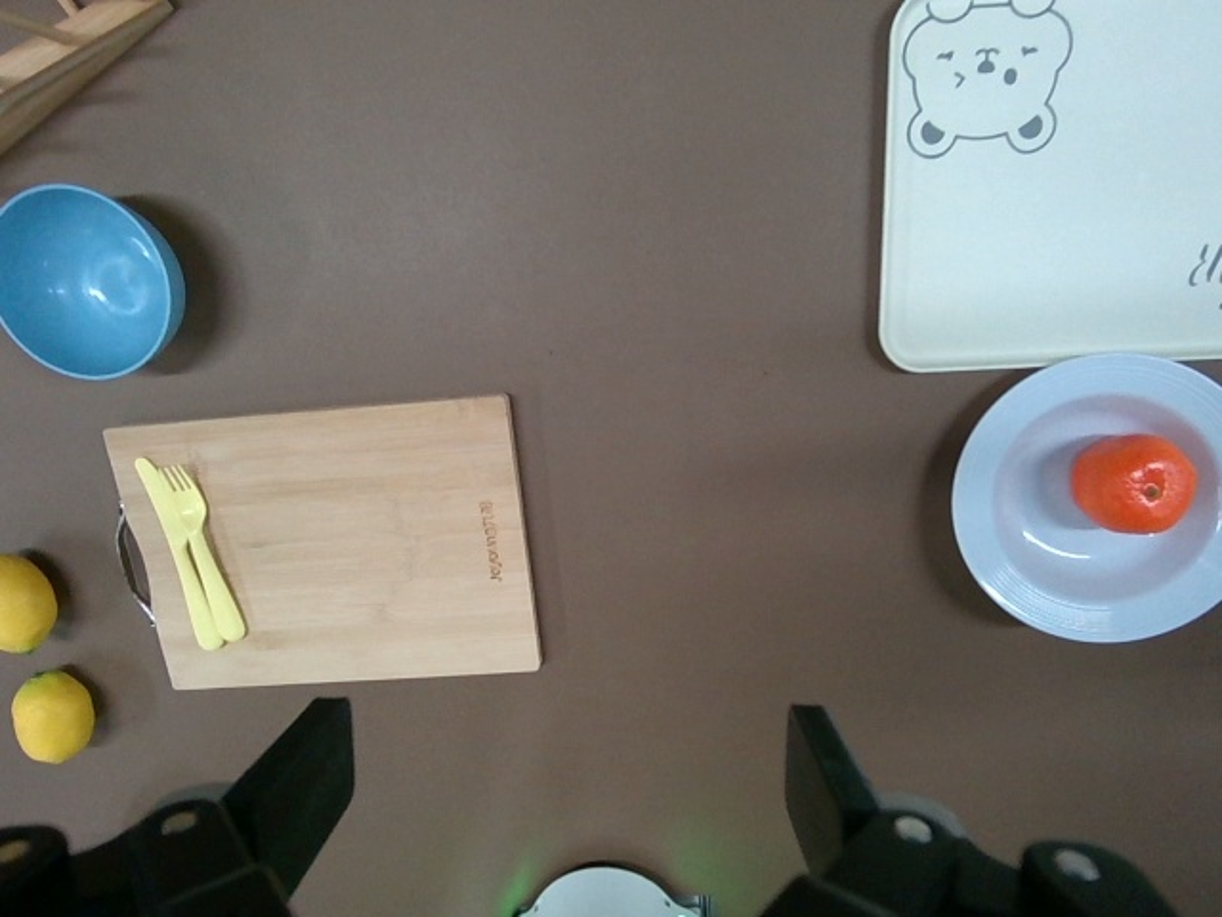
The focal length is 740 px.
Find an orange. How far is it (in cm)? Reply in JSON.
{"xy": [1131, 482], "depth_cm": 52.0}
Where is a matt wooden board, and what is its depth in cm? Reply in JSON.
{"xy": [367, 530], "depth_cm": 60.5}
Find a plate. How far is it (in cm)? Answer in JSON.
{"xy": [1079, 581], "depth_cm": 60.5}
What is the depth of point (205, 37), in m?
0.526
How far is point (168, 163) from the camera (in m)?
0.550
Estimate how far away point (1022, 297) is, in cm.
55.5
